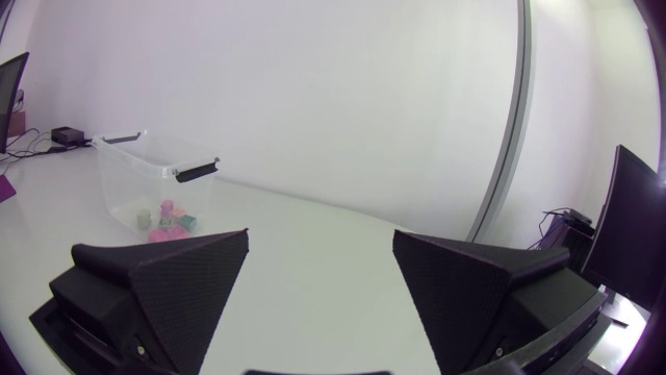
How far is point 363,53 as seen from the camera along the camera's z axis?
681 millimetres

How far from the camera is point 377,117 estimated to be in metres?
0.737

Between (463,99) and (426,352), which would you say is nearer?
(426,352)

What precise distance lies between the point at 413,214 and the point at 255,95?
69.6 cm

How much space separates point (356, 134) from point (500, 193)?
0.491m

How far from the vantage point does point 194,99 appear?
2.322 ft

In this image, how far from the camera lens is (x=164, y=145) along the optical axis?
47.2 centimetres

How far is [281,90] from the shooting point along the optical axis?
2.332ft

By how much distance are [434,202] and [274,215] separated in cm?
58.5

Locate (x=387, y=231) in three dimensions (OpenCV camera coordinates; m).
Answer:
(0.194, 0.171, 0.688)

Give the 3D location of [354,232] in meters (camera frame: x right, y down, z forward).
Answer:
(0.085, 0.158, 0.636)

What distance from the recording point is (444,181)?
799 millimetres

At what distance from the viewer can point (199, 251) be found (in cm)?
6.3

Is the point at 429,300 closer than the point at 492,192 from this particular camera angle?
Yes

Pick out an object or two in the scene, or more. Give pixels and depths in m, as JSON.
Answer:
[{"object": "container", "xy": [135, 167], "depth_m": 0.285}]

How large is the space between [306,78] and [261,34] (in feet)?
0.715

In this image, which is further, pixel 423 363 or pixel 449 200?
pixel 449 200

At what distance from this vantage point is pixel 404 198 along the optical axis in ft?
2.670
